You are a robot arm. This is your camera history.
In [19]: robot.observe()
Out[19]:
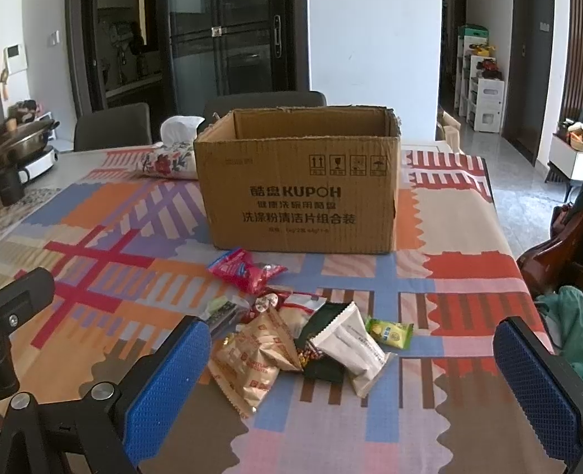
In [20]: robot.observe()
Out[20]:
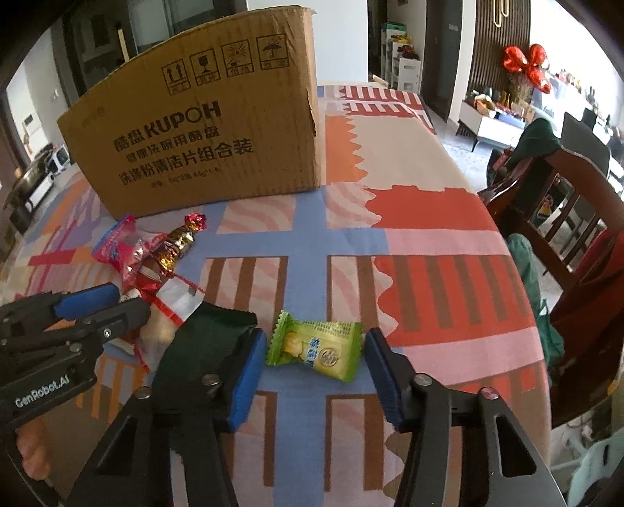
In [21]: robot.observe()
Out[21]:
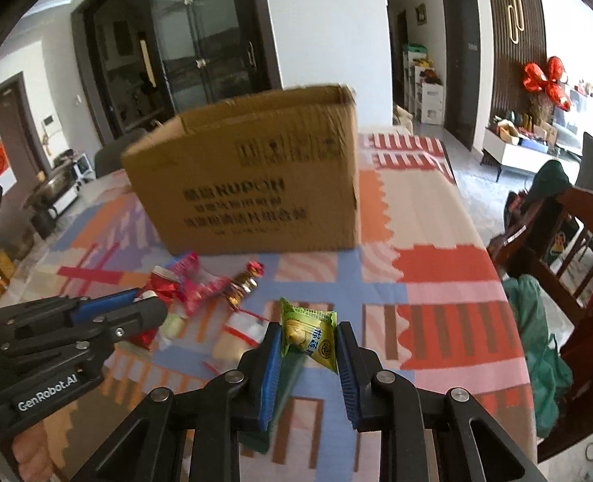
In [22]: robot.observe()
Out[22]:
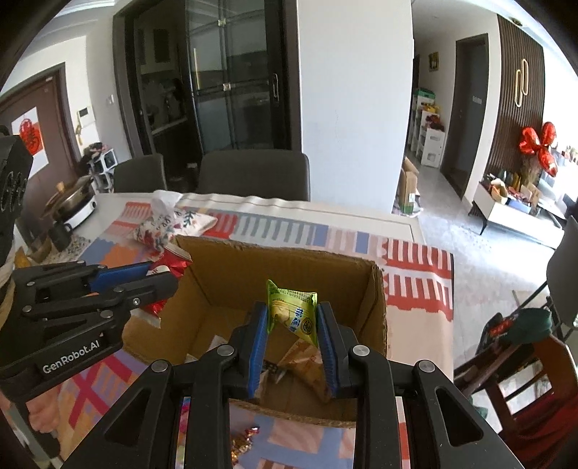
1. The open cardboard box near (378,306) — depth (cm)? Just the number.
17.8
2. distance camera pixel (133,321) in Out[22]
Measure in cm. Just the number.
17.1
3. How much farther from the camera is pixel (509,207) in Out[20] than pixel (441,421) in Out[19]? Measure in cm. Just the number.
9.8
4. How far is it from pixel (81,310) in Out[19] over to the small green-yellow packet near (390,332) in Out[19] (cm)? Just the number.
36.3
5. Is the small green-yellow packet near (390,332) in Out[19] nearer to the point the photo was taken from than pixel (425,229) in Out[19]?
yep
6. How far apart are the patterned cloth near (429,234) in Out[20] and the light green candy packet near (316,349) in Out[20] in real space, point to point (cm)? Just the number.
11.7
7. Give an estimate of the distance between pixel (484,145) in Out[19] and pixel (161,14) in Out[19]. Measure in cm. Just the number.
291.5
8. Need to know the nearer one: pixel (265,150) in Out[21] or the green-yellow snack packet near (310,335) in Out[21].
green-yellow snack packet near (310,335) in Out[21]
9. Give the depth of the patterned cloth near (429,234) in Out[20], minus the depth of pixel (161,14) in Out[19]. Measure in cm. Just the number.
-134.6
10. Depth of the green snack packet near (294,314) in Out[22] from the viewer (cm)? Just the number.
11.1
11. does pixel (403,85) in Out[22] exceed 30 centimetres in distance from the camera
yep
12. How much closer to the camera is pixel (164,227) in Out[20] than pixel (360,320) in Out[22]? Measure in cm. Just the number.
4.9
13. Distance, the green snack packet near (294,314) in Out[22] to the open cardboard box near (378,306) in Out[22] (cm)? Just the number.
10.0
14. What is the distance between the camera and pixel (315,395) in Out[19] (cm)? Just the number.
26.2
